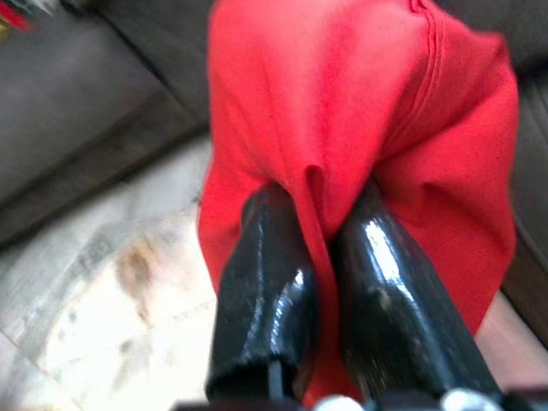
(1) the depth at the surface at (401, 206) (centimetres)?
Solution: Approx. 8.9 centimetres.
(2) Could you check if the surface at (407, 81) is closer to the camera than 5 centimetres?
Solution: No.
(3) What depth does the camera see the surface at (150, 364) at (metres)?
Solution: Approx. 0.667 metres.
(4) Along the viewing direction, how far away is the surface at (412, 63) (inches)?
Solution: Approx. 2.8 inches.
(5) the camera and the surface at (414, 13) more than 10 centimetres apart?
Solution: No.
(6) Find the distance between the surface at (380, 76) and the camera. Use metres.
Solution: Approx. 0.069 metres.
